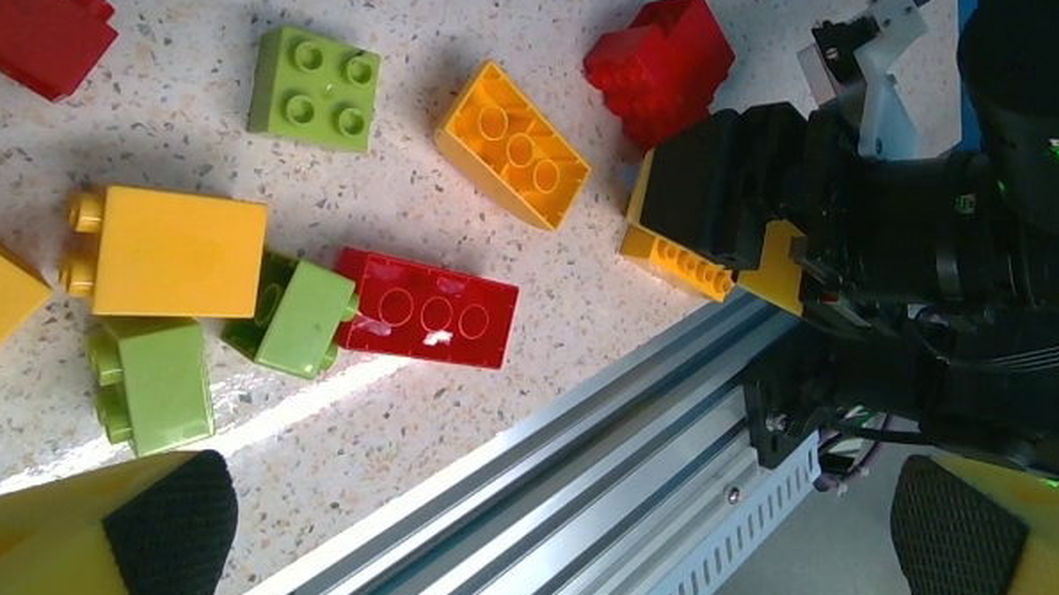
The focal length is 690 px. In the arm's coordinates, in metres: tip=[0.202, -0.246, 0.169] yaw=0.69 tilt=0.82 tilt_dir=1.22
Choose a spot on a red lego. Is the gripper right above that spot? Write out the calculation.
Red lego: at (45, 36)
Where the gripper would land: (212, 313)
Offset right in the image ≈ -0.040 m
Offset up in the image ≈ 0.074 m
Image right, in the arm's axes = (cos(yaw), sin(yaw)) = (cos(0.69), sin(0.69)) = (0.771, 0.637)
Image up, in the arm's axes = (-sin(yaw), cos(yaw)) = (-0.637, 0.771)
Move = offset right * image right + offset up * image up = -0.040 * (0.771, 0.637) + 0.074 * (-0.637, 0.771) = (-0.078, 0.032) m
New position = tip + move = (0.202, -0.246) + (-0.078, 0.032) = (0.124, -0.214) m
Distance to move = sqrt((-0.078)^2 + 0.032^2) = 0.084 m
Lined up (within 0.02 m)? 0.084 >= 0.02, so no
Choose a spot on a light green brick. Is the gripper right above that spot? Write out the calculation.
Light green brick: at (148, 361)
Where the gripper would land: (212, 313)
Offset right in the image ≈ -0.023 m
Offset up in the image ≈ -0.004 m
Image right, in the arm's axes = (cos(yaw), sin(yaw)) = (cos(0.69), sin(0.69)) = (0.771, 0.637)
Image up, in the arm's axes = (-sin(yaw), cos(yaw)) = (-0.637, 0.771)
Move = offset right * image right + offset up * image up = -0.023 * (0.771, 0.637) + (-0.004) * (-0.637, 0.771) = (-0.015, -0.018) m
New position = tip + move = (0.202, -0.246) + (-0.015, -0.018) = (0.187, -0.264) m
Distance to move = sqrt((-0.015)^2 + (-0.018)^2) = 0.023 m
Lined up (within 0.02 m)? 0.023 >= 0.02, so no
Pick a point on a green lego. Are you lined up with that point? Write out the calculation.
Green lego: at (313, 89)
Where the gripper would land: (212, 313)
Offset right in the image ≈ 0.026 m
Offset up in the image ≈ 0.068 m
Image right, in the arm's axes = (cos(yaw), sin(yaw)) = (cos(0.69), sin(0.69)) = (0.771, 0.637)
Image up, in the arm's axes = (-sin(yaw), cos(yaw)) = (-0.637, 0.771)
Move = offset right * image right + offset up * image up = 0.026 * (0.771, 0.637) + 0.068 * (-0.637, 0.771) = (-0.023, 0.069) m
New position = tip + move = (0.202, -0.246) + (-0.023, 0.069) = (0.179, -0.177) m
Distance to move = sqrt((-0.023)^2 + 0.069^2) = 0.073 m
Lined up (within 0.02 m)? 0.073 >= 0.02, so no
